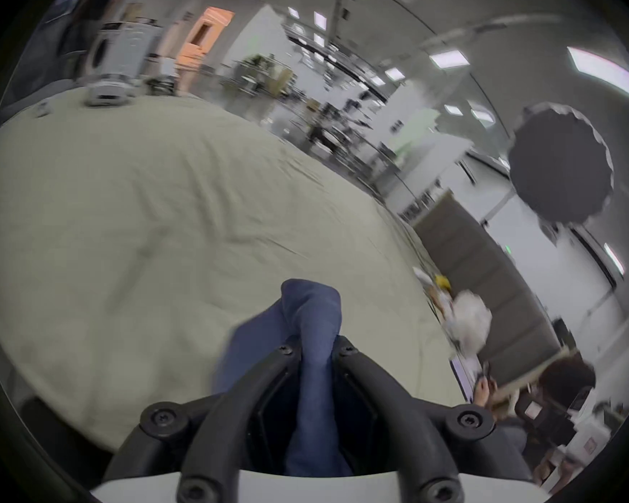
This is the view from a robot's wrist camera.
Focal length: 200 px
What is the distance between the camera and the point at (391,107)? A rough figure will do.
Along the camera's viewing axis, the point at (391,107) is 456 centimetres out.
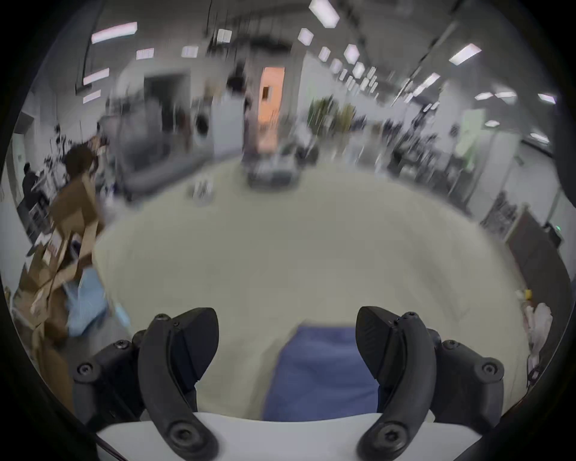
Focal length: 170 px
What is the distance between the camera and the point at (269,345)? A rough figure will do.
Along the camera's viewing axis, the point at (269,345) is 24 centimetres out.
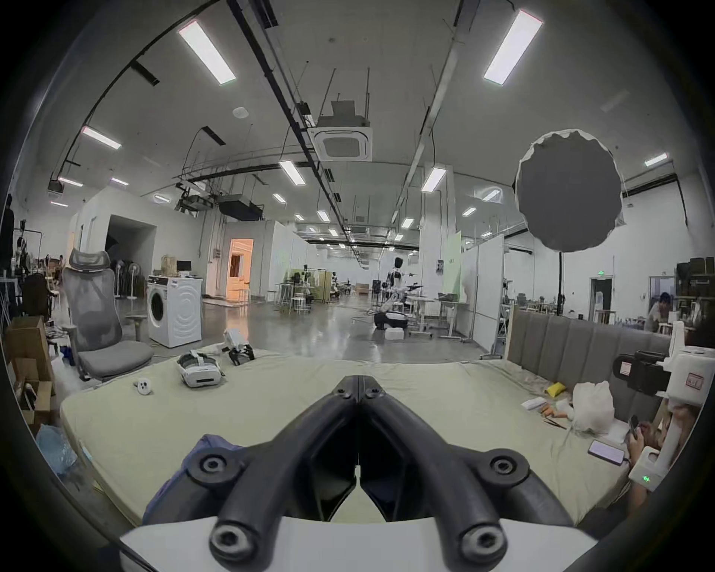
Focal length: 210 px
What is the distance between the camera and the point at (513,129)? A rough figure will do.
Along the camera's viewing axis, the point at (513,129) is 331 centimetres out.
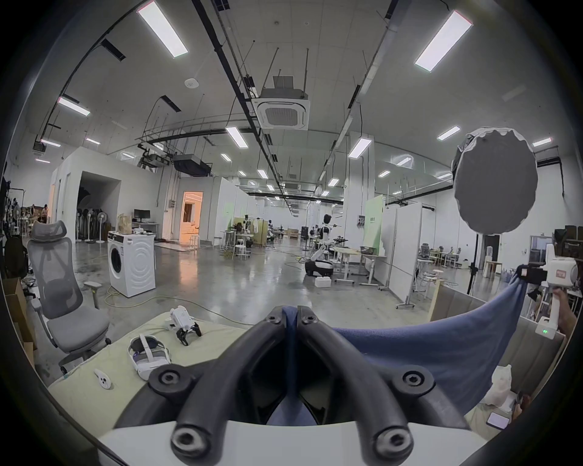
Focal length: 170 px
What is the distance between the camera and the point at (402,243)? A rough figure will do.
Along the camera's viewing axis, the point at (402,243) is 287 centimetres out.
